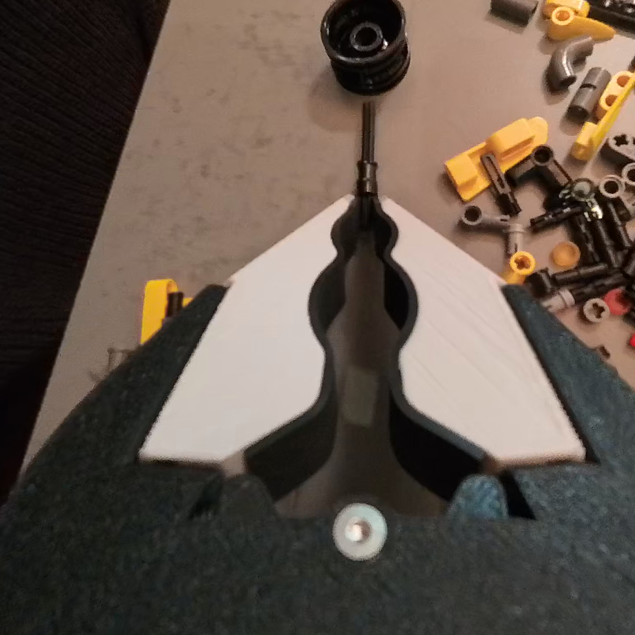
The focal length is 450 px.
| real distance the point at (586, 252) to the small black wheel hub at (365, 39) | 109 mm |
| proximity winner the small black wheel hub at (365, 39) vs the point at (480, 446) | The point at (480, 446) |
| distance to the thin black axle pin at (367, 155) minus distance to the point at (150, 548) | 93 mm |
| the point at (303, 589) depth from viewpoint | 53 mm |
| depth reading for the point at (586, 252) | 132 mm |
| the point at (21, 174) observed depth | 214 mm |
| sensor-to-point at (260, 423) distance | 73 mm |
